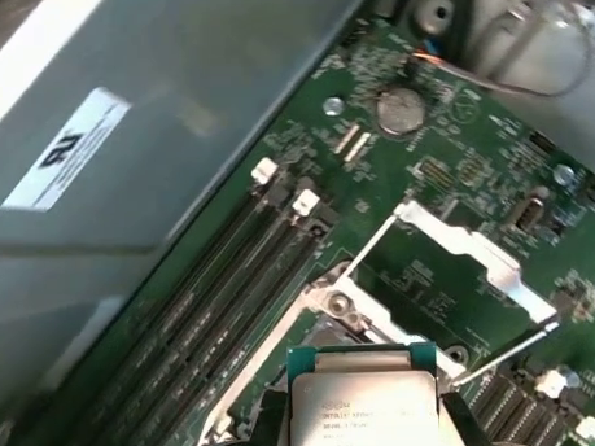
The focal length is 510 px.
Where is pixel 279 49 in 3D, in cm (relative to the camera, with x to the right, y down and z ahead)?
(-0.6, -5.9, 17.3)

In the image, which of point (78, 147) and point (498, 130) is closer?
point (78, 147)

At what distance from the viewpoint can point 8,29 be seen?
6.7cm

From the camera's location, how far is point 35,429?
0.216m

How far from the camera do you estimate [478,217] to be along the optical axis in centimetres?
20.8

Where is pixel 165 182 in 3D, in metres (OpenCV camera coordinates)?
(-0.042, -0.013, 0.168)

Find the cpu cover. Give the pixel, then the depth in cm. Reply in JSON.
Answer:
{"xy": [478, 253], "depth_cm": 15.4}

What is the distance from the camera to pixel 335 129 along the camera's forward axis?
215 millimetres

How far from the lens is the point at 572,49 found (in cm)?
22.2

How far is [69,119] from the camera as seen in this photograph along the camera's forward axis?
0.102 m

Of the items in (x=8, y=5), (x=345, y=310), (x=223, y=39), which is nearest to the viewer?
(x=8, y=5)

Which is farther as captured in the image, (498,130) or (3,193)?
(498,130)

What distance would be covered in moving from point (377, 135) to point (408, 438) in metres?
0.119

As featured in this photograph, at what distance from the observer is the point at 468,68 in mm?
228

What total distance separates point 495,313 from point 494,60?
0.115m

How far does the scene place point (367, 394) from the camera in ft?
0.488

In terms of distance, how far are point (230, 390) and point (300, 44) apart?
138 mm

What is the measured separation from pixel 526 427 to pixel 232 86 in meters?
0.168
